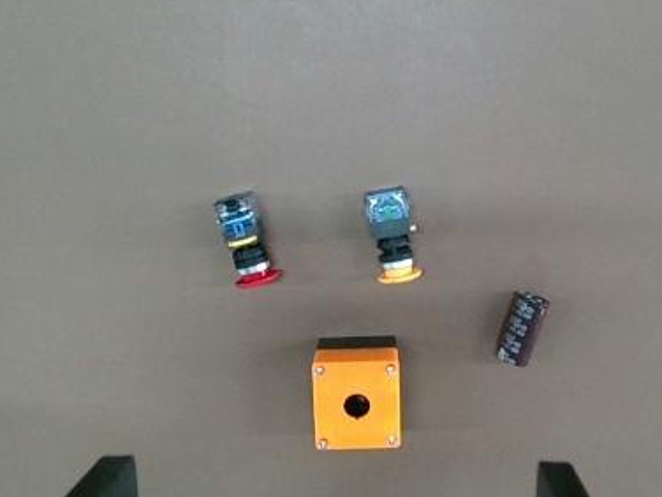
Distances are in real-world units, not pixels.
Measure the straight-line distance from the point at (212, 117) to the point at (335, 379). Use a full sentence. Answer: The vector from the point at (212, 117) to the point at (335, 379) has a length of 0.243 m.
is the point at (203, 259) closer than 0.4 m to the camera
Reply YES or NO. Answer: NO
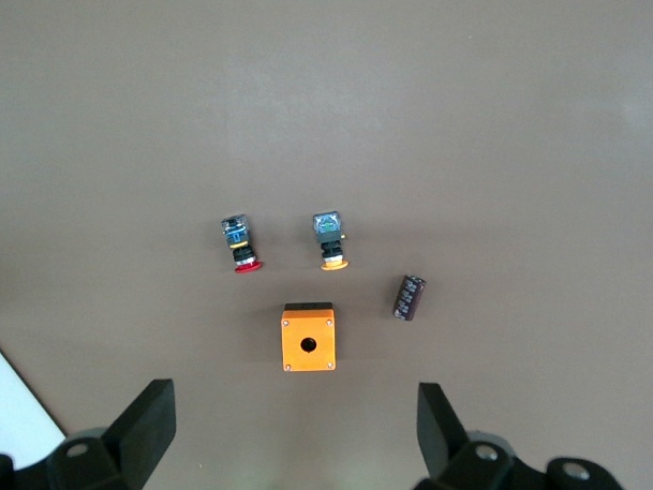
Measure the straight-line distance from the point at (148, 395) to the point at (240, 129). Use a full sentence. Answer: The vector from the point at (148, 395) to the point at (240, 129) has a length of 0.475 m.
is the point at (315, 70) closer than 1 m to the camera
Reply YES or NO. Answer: YES
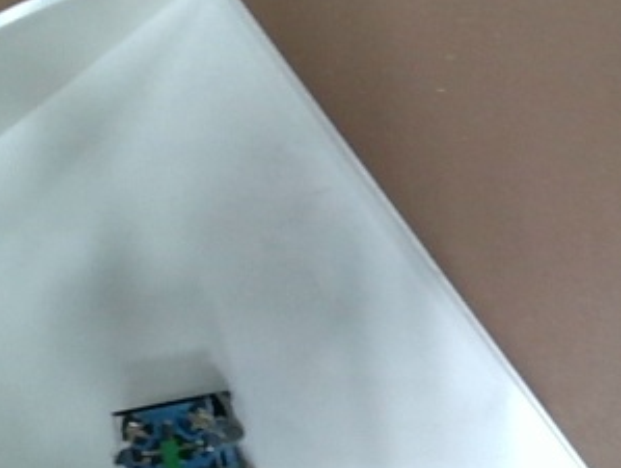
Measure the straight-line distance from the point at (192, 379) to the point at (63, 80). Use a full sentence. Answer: The vector from the point at (192, 379) to the point at (63, 80) has a length of 0.117 m.
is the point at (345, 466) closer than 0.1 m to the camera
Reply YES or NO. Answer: NO
